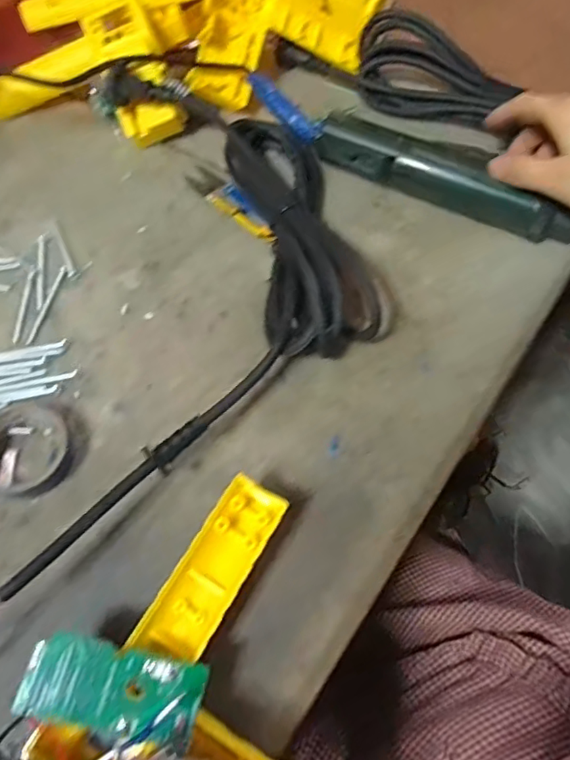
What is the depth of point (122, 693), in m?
0.24
